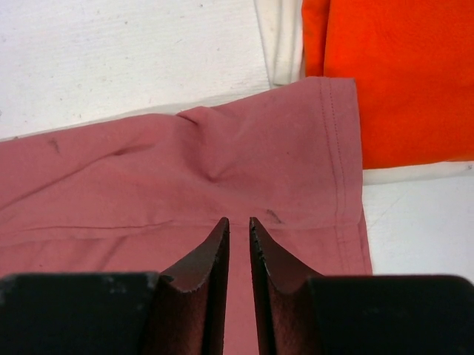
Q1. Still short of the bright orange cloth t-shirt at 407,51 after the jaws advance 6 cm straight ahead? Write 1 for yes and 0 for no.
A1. 1

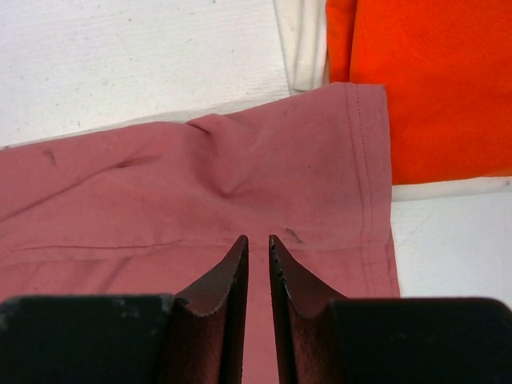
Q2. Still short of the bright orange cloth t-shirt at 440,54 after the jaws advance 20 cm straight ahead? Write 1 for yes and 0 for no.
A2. 0

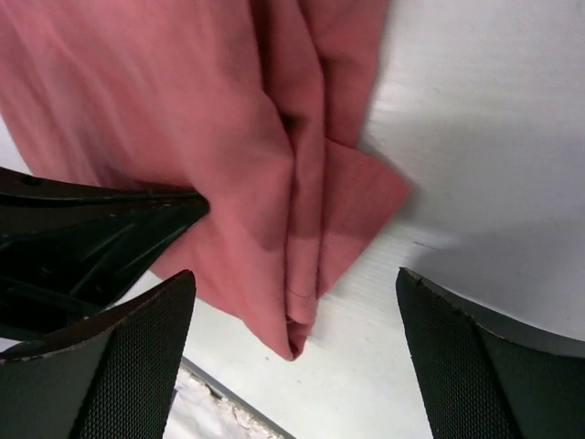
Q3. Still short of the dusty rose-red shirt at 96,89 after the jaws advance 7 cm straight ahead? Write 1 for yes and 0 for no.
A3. 1

